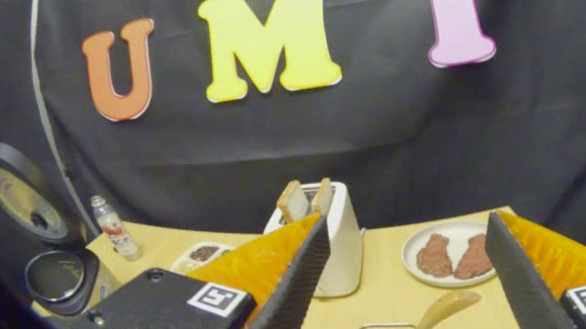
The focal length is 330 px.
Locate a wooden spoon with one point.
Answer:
(423, 327)

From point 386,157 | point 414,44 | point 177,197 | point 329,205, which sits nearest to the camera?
point 329,205

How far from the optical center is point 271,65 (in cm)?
74.9

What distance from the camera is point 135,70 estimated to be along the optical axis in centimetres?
82.6

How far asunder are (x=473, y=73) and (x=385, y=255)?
509 millimetres

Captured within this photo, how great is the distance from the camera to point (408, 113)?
685 millimetres

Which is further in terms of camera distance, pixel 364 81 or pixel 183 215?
pixel 183 215

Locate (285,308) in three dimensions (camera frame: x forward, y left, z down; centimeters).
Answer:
(9.7, 0.7, 5.5)

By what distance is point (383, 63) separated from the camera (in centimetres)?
67.1

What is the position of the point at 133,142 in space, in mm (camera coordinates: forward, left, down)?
(899, 507, -41)

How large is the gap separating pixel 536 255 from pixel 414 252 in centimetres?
50.3

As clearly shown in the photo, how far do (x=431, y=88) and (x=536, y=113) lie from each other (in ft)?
0.95

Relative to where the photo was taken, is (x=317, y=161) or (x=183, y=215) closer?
(x=317, y=161)

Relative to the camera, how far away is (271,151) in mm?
805

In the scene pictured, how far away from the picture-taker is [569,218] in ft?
2.18

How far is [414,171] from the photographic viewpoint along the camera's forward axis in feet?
2.40

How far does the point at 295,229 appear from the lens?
0.15m

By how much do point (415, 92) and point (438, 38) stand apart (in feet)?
0.52
